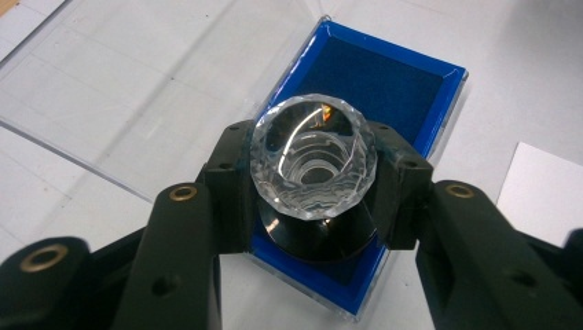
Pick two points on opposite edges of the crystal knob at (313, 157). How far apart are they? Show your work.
Physical size ≈ 4.4 cm
Edges: (313, 94), (313, 219)
Apparent size = 219 − 94 = 125 px
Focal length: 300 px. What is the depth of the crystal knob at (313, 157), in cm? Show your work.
Depth = focal length × physical size / apparent size = 300 × 4.4 / 125 = 10.6 cm
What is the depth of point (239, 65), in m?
0.19
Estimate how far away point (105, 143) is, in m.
0.17
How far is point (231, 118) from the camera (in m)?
0.17
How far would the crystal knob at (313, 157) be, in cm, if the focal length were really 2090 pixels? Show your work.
Depth = focal length × physical size / apparent size = 2090 × 4.4 / 125 = 73.6 cm
